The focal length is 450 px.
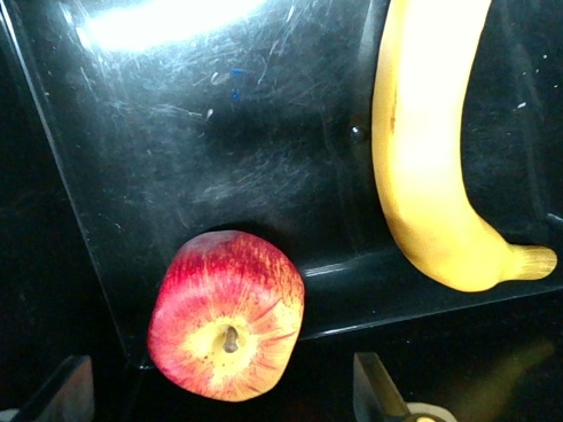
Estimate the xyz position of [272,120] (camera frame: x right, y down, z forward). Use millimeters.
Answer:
(-5, -44, 217)

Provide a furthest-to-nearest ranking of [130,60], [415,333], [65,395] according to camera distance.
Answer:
[415,333] → [130,60] → [65,395]

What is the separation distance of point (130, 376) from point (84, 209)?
9.9 centimetres

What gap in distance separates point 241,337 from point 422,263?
0.312 feet

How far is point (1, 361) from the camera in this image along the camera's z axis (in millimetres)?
155

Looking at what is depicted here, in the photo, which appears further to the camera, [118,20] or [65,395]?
[118,20]

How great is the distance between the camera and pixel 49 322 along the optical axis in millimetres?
187

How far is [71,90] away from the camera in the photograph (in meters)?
0.204

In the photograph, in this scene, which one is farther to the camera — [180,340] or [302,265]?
[302,265]

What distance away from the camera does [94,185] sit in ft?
0.722

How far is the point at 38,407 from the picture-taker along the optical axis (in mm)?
115

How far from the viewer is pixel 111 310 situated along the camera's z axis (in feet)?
0.799

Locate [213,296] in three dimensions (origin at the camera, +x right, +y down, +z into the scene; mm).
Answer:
(-27, 34, 176)

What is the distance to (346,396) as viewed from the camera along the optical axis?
0.221m

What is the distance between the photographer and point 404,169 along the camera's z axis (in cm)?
19.4

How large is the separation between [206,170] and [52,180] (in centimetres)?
7.5
